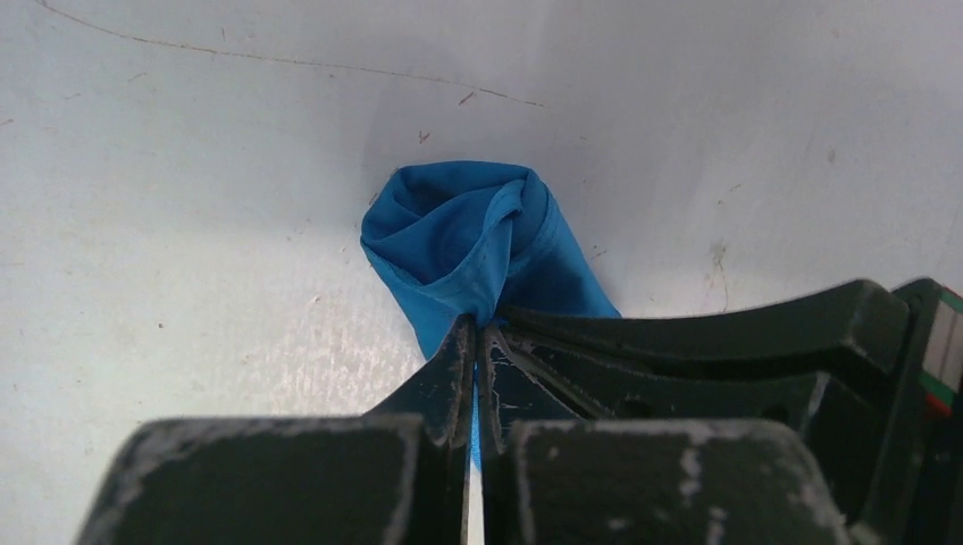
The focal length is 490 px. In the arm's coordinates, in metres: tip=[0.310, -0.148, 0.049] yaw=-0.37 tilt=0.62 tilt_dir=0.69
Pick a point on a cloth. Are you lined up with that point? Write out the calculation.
Cloth: pixel (469, 244)
Spot straight below the gripper: (444, 287)
Gap right in the picture ≈ 0.002 m
Gap up in the picture ≈ 0.024 m
Picture right, in the arm's axes = (cos(yaw), sin(yaw)) = (cos(-0.37), sin(-0.37)) = (0.932, -0.362)
Picture up, in the arm's axes = (-sin(yaw), cos(yaw)) = (0.362, 0.932)
Move = gap right × picture right + gap up × picture up = 0.002 × (0.932, -0.362) + 0.024 × (0.362, 0.932) = (0.011, 0.022) m
Goal = tip + move = (0.310, -0.148) + (0.011, 0.022) = (0.321, -0.126) m
Distance to move = √(0.011² + 0.022²) = 0.025 m
Lined up (within 0.02 m)? 0.025 ≥ 0.02, so no
